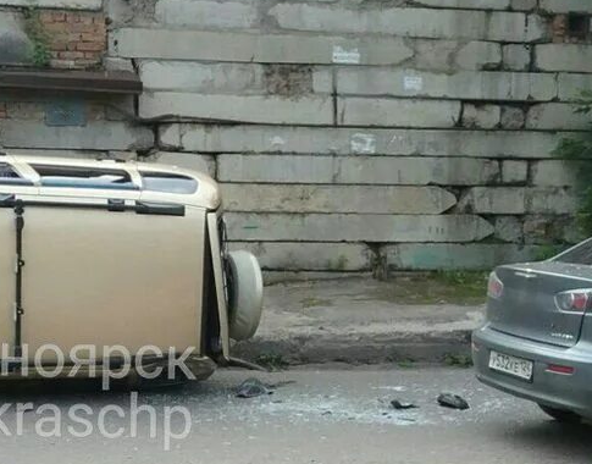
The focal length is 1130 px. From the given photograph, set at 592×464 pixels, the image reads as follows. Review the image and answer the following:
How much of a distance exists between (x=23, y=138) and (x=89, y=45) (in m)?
1.19

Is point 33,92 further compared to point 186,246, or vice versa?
point 33,92

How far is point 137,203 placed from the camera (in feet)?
25.1

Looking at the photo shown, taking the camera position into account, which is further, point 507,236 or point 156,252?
point 507,236

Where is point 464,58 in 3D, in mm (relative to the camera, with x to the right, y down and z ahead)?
(1859, -1921, 12805)

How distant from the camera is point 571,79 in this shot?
43.1 feet

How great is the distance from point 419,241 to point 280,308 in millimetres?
2263

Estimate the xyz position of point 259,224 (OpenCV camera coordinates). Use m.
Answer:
(-0.40, -0.08, 12.26)

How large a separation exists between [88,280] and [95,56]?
4.90m

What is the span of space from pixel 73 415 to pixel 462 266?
645 centimetres

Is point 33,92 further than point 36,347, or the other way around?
point 33,92

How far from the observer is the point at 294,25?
12317 mm

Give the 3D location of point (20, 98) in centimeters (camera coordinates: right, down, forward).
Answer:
(-283, -137, 1153)

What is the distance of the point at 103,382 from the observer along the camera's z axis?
8069 mm

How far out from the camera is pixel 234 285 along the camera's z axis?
26.7 ft

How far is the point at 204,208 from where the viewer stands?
7.83 meters

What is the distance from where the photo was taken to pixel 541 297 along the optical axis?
6.74 m

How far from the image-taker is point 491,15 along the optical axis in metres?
12.8

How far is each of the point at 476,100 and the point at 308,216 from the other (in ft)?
7.64

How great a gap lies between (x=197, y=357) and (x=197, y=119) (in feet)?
15.0

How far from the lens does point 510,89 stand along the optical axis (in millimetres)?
12951
